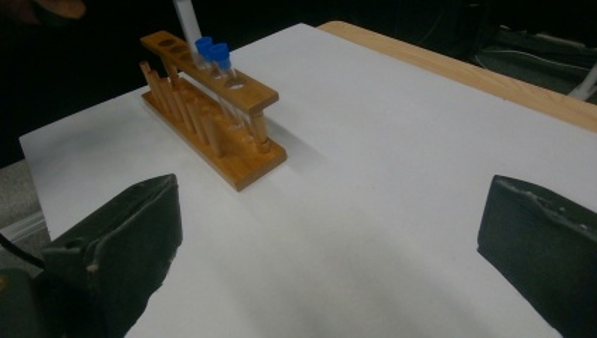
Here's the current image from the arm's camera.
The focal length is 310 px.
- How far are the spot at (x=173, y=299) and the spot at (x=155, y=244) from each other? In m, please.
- around 0.20 m
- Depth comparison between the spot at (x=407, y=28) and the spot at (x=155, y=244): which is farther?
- the spot at (x=407, y=28)
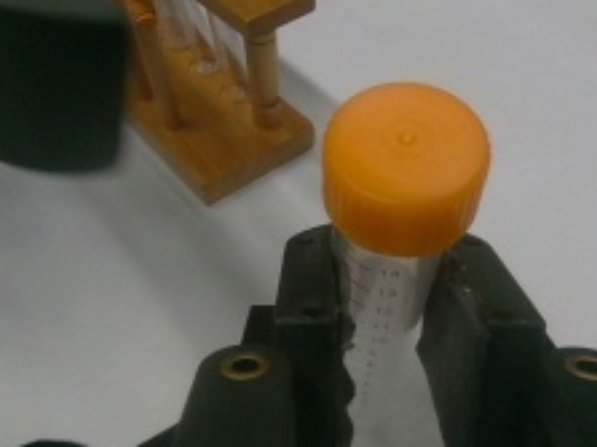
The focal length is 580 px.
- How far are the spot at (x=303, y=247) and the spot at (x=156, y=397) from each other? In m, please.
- around 0.15 m
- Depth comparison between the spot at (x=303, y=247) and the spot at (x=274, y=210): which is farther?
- the spot at (x=274, y=210)
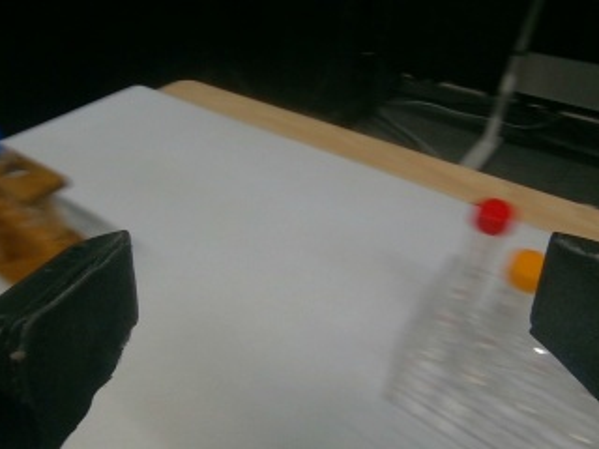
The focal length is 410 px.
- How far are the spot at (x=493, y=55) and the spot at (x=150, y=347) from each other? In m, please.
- around 2.12 m
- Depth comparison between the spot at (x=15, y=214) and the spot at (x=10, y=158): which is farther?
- the spot at (x=15, y=214)
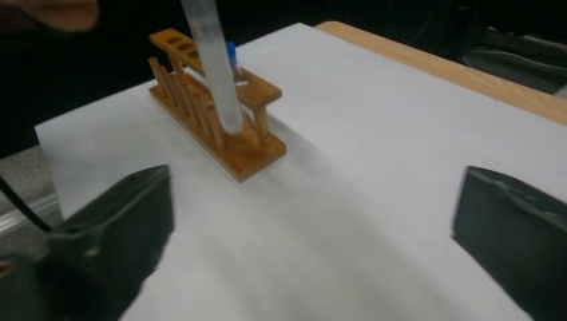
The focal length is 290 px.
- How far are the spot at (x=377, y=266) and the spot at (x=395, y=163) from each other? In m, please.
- around 0.12 m
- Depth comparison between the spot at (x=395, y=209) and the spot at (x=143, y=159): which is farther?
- the spot at (x=143, y=159)
